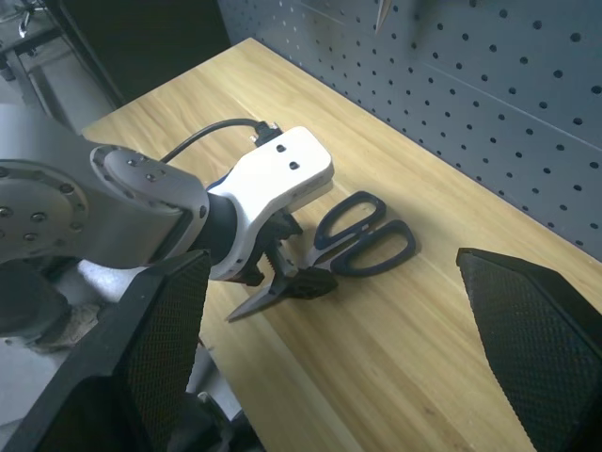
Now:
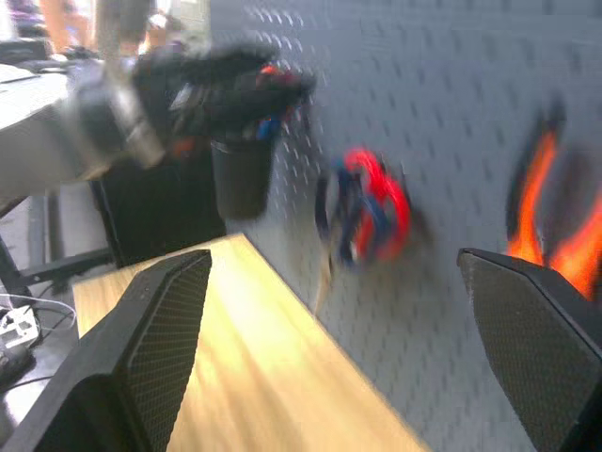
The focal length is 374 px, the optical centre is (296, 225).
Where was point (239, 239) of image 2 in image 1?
[244, 42]
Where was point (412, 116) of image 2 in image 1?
out of view
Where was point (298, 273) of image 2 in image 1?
[324, 50]
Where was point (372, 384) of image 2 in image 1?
[430, 149]
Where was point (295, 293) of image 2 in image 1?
[324, 79]
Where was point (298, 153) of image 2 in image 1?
out of view
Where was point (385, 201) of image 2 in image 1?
out of view
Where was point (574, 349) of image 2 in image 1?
on the gripper
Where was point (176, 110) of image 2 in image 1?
out of view
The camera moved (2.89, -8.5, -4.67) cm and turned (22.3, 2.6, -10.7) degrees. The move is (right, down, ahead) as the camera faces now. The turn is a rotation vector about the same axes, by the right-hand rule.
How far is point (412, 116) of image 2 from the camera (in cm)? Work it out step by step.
Same point in image 1: out of view, so can't triangulate
Depth by eye ≈ 27.1 cm
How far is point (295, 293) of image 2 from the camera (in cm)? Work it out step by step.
Same point in image 1: (324, 79)
Lens distortion: small
Corrected for the turn = (324, 79) rotated by (-22.3, -2.6, 10.7) degrees = (317, 236)
Shift in y = 236 - 293 = -57 px
Pixels from centre = 236 - 225 = 11 px
Depth = (focal length * move down - pixels from centre * move ahead) / shift = (374 * (-8.5) - 11 * (-4.67)) / (-57) = (-3179 - (-51.37)) / (-57) = -3127.63 / (-57) = 54.9 cm
